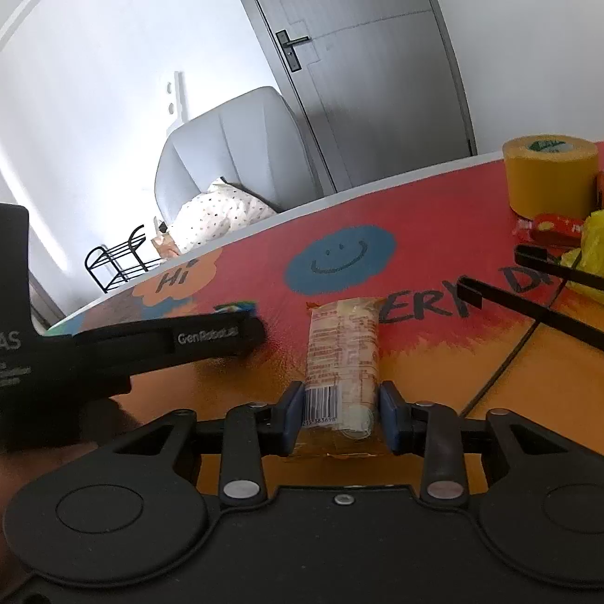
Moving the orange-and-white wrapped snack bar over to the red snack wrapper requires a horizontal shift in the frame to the right.
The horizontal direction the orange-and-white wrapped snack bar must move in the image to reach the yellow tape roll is right.
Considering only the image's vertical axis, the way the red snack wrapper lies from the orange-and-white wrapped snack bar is up.
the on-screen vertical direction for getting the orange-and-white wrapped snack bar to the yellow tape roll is up
